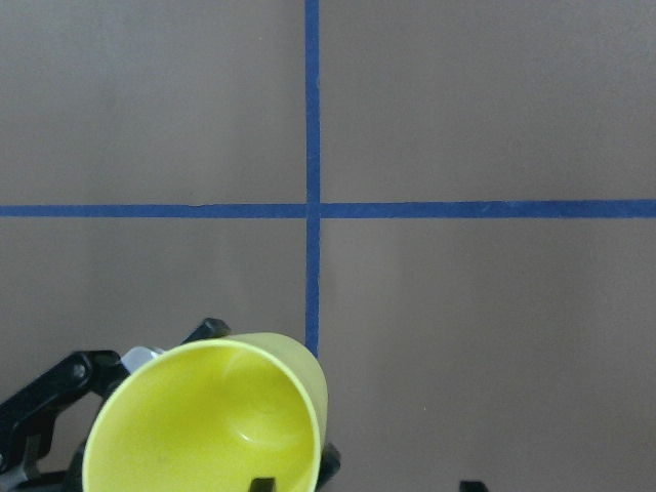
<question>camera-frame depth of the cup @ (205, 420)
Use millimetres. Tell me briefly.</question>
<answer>Around 200 millimeters.</answer>
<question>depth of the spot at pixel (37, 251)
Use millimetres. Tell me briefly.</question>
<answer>Around 395 millimeters.</answer>
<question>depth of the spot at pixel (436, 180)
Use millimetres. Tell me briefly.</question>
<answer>Around 295 millimeters.</answer>
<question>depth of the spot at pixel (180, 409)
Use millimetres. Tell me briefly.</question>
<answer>Around 189 millimeters.</answer>
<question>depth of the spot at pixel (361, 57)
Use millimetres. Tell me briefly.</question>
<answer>Around 309 millimeters.</answer>
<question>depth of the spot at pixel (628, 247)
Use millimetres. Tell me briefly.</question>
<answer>Around 261 millimeters.</answer>
